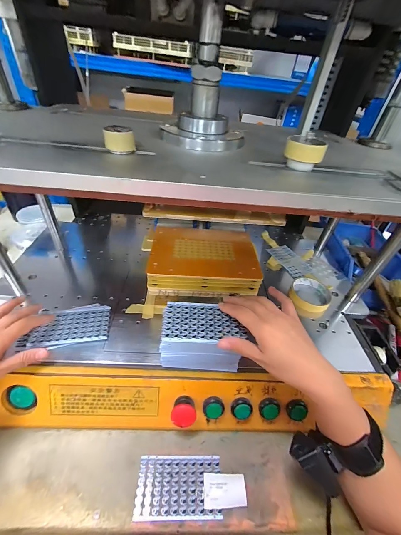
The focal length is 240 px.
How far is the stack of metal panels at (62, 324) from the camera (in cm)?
39.1
